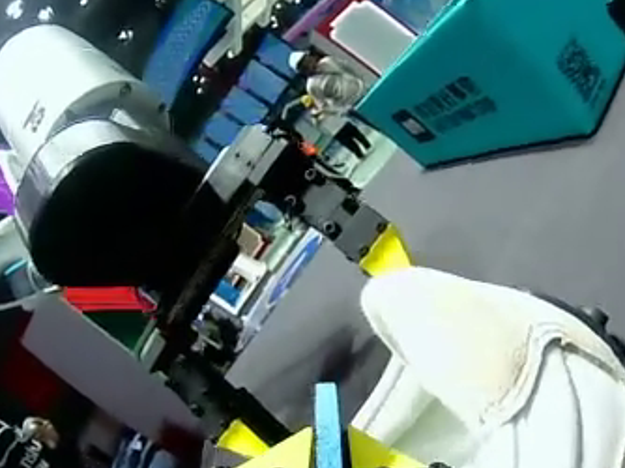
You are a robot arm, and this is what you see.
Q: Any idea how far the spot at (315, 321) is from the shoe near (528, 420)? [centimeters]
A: ~52.6cm
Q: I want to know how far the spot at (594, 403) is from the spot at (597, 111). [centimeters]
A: That's roughly 27.8cm.
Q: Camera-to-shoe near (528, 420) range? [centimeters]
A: Depth: 6.4cm.
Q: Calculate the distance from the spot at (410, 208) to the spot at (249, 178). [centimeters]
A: That's roughly 40.3cm.
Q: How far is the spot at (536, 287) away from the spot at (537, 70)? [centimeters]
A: My estimate is 16.0cm.
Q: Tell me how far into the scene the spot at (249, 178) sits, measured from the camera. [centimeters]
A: 16.4cm, roughly.
